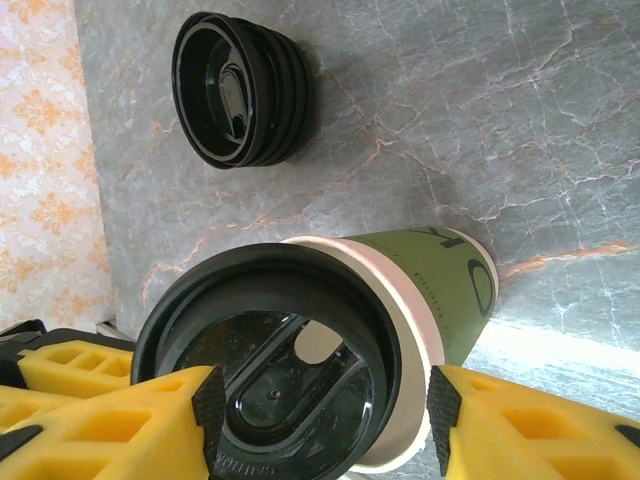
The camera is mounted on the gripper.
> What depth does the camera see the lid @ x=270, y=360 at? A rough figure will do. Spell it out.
twelve centimetres
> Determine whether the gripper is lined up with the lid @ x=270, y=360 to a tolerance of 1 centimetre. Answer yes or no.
no
